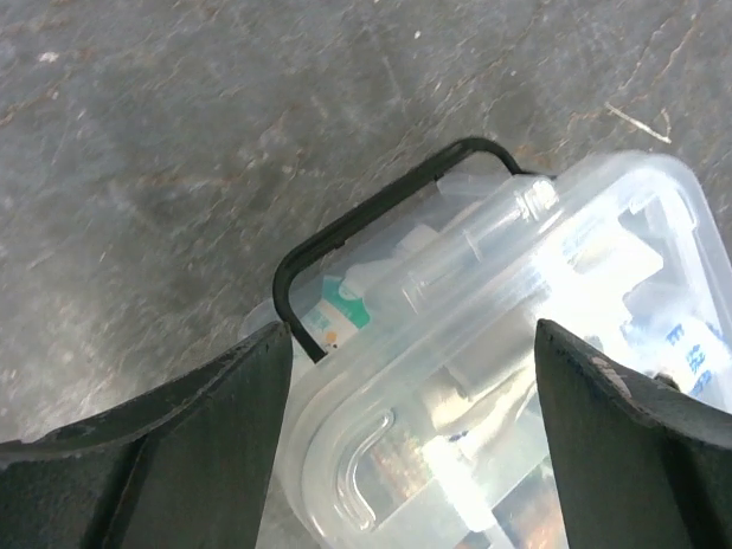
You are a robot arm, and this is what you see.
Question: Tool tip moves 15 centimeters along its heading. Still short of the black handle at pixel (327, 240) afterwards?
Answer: no

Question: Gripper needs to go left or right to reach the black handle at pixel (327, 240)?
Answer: I'm going with left.

